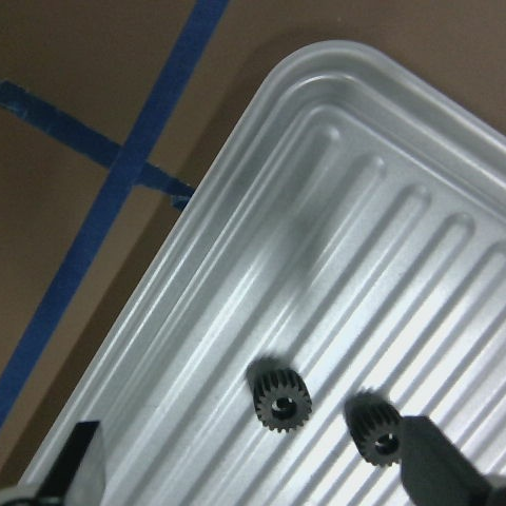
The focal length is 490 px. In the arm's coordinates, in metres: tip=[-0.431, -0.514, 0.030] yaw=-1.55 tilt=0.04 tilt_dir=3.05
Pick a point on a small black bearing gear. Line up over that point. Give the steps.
Small black bearing gear: pixel (281, 401)
Going straight down, the gripper lands at: (243, 384)
Error right in the picture ≈ 0.014 m
Error up in the picture ≈ -0.004 m
Picture right, in the arm's axes = (cos(yaw), sin(yaw)) = (cos(-1.55), sin(-1.55)) = (0.021, -1.000)
Picture up, in the arm's axes = (-sin(yaw), cos(yaw)) = (1.000, 0.021)
Move = error right × picture right + error up × picture up = 0.014 × (0.021, -1.000) + (-0.004) × (1.000, 0.021) = (-0.004, -0.014) m
Target = tip + move = (-0.431, -0.514) + (-0.004, -0.014) = (-0.435, -0.528) m
Distance to move = √((-0.004)² + (-0.014)²) = 0.015 m
Lined up to begin with (within 0.02 m)? 0.015 < 0.02, so yes
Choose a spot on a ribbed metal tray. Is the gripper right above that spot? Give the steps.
Ribbed metal tray: pixel (359, 241)
Going straight down, the gripper lands at: (243, 384)
Error right in the picture ≈ 0.044 m
Error up in the picture ≈ 0.057 m
Picture right, in the arm's axes = (cos(yaw), sin(yaw)) = (cos(-1.55), sin(-1.55)) = (0.021, -1.000)
Picture up, in the arm's axes = (-sin(yaw), cos(yaw)) = (1.000, 0.021)
Move = error right × picture right + error up × picture up = 0.044 × (0.021, -1.000) + 0.057 × (1.000, 0.021) = (0.058, -0.043) m
Target = tip + move = (-0.431, -0.514) + (0.058, -0.043) = (-0.373, -0.557) m
Distance to move = √(0.058² + (-0.043)²) = 0.072 m
Lined up (within 0.02 m)? 0.072 ≥ 0.02, so no
